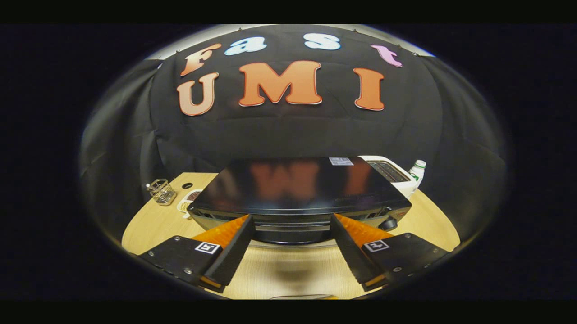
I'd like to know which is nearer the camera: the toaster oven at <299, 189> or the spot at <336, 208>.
That's the spot at <336, 208>.
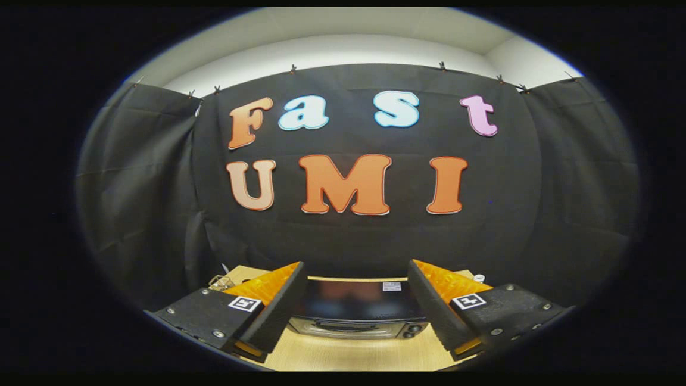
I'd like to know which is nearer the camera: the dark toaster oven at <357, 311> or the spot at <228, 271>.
That's the dark toaster oven at <357, 311>.
